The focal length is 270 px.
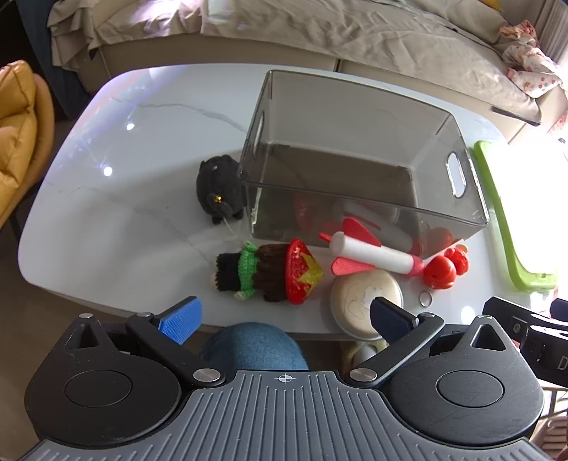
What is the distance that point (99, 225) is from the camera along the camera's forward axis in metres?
0.365

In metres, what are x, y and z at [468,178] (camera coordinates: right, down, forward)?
(0.254, -0.081, 0.300)

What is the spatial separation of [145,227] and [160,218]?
0.093ft

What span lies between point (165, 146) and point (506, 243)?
0.687 m

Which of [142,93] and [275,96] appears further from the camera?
[142,93]

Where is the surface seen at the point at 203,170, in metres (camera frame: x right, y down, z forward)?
(-0.112, -0.092, 0.344)

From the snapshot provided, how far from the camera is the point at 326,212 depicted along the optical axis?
29.3 cm

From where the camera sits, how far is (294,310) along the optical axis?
13.50 inches

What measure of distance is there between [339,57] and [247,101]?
2.040 feet

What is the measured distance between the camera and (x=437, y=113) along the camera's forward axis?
1.131 feet

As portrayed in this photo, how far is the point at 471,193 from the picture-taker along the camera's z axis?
0.957ft

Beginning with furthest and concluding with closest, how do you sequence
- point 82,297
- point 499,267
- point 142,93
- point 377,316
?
point 142,93, point 499,267, point 82,297, point 377,316

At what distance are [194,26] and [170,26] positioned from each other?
104 mm

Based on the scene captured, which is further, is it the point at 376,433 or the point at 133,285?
the point at 133,285

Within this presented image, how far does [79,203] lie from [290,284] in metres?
0.409

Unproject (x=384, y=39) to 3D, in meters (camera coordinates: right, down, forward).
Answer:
(0.374, -0.747, 0.747)

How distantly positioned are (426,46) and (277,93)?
86.9cm

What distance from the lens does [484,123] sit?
0.590 m

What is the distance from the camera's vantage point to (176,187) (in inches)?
15.84

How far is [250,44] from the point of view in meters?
0.821

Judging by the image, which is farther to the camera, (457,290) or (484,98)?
(484,98)

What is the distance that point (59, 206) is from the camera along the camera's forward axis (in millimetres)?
371

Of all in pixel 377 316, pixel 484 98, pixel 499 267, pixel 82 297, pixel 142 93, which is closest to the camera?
pixel 377 316
